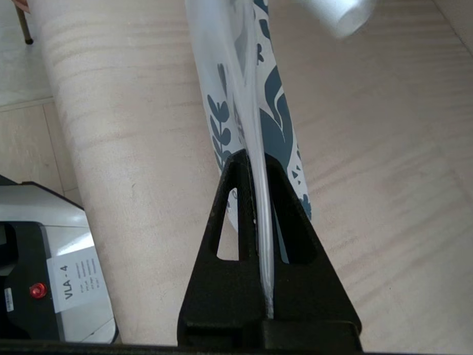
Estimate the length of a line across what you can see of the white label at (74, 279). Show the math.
Actual size ≈ 10.3 cm
Endpoints: (67, 253), (82, 304)
Size in pixels = sqrt((82 - 67)^2 + (304 - 253)^2) = 53 px
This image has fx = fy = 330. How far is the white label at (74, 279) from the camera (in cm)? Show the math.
Depth = focal length * actual size / size in pixels = 330 * 10.3 / 53 = 64.1 cm
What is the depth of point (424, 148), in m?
0.243
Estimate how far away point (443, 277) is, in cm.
20.1
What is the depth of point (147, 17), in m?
0.248
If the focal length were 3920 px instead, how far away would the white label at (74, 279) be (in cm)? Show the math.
Depth = focal length * actual size / size in pixels = 3920 * 10.3 / 53 = 761.8 cm
